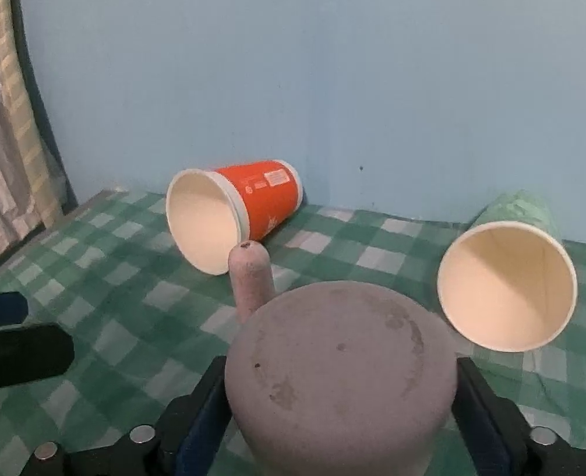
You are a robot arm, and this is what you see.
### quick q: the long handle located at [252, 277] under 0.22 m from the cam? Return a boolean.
True

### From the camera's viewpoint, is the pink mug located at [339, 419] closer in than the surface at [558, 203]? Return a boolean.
True

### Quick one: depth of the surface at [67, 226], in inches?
16.8 in.

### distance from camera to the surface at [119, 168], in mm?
501 mm.

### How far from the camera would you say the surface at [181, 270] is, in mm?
306 mm.

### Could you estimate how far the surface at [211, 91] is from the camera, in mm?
370 mm.

